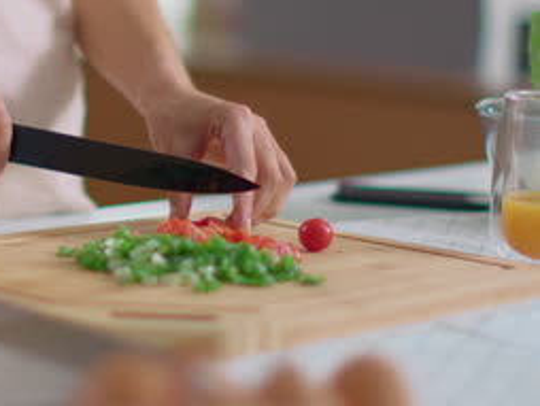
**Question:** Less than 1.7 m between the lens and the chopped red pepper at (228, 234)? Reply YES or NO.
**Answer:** YES

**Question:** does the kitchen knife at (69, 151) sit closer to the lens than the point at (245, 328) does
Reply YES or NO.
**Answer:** NO

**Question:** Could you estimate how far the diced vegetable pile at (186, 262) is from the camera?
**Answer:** 1.10 m

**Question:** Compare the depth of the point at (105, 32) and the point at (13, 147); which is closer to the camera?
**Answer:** the point at (13, 147)

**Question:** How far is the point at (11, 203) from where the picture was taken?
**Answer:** 1.42 m

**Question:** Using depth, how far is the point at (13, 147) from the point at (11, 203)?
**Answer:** 0.18 m

